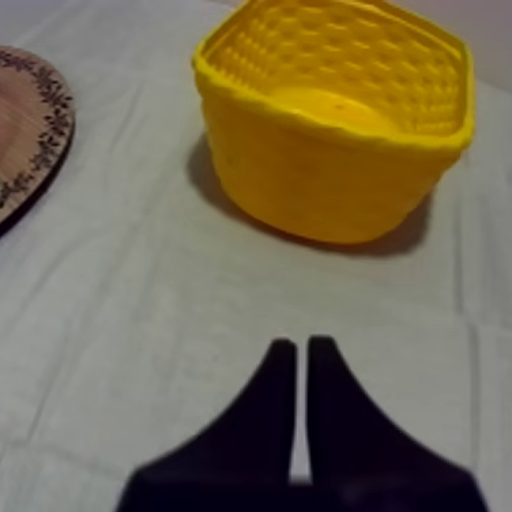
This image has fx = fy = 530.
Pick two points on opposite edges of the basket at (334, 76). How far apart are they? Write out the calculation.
Physical span ≈ 17.0 cm
Opposite edges: (206, 121), (473, 121)
Span in the image = 473 − 206 = 267 px
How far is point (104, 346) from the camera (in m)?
0.271
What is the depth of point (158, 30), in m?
0.507
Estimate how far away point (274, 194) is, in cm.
32.9
